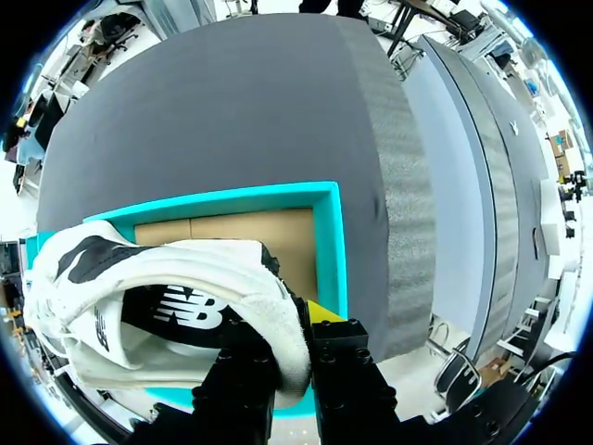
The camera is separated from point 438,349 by 0.779 meters.
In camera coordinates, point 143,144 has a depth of 0.306 meters.
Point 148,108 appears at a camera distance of 0.308 meters.
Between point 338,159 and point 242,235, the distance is 0.206 meters.
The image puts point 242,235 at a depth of 0.305 meters.
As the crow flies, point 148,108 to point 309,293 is 0.551 meters.
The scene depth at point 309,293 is 0.308 meters.
